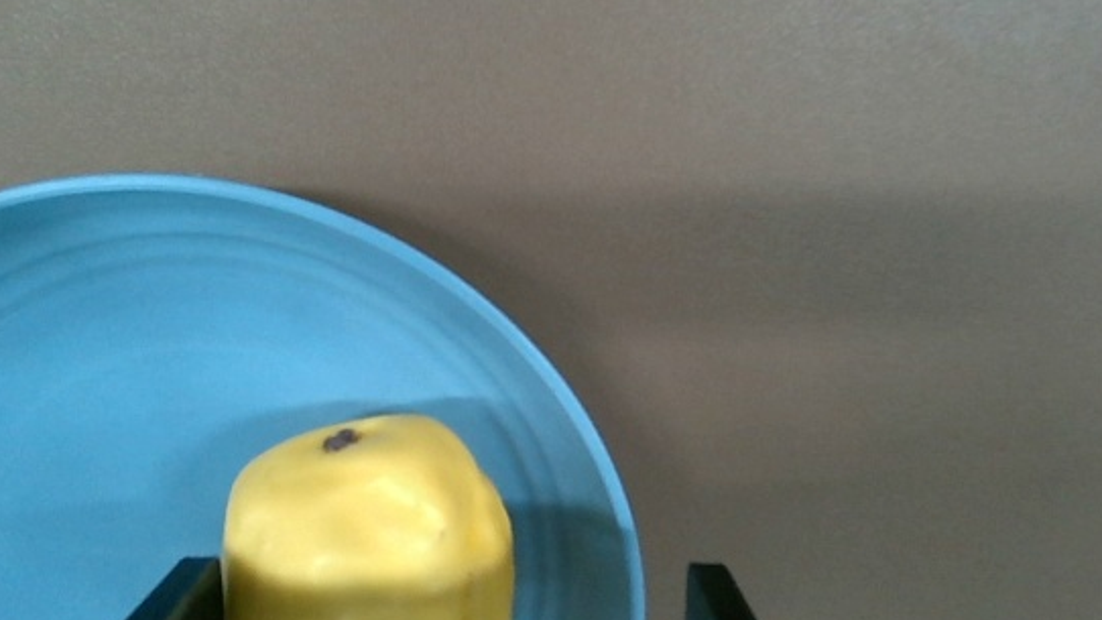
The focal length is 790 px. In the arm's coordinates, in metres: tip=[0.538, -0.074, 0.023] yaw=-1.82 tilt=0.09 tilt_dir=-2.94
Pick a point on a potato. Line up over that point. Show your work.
Potato: pixel (373, 614)
Spot straight below the gripper: (461, 580)
Offset right in the picture: about -0.015 m
Offset up in the picture: about 0.006 m (measured in the arm's xy plane; from this camera angle, the point appears below the landing spot)
Picture right, in the arm's axes = (cos(yaw), sin(yaw)) = (cos(-1.82), sin(-1.82)) = (-0.247, -0.969)
Picture up, in the arm's axes = (-sin(yaw), cos(yaw)) = (0.969, -0.247)
Move = offset right * picture right + offset up * picture up = -0.015 * (-0.247, -0.969) + 0.006 * (0.969, -0.247) = (0.010, 0.013) m
Target = tip + move = (0.538, -0.074) + (0.010, 0.013) = (0.548, -0.061) m
Distance to move = sqrt(0.010^2 + 0.013^2) = 0.016 m
Lined up before the move (within 0.02 m)? 0.016 < 0.02, so yes
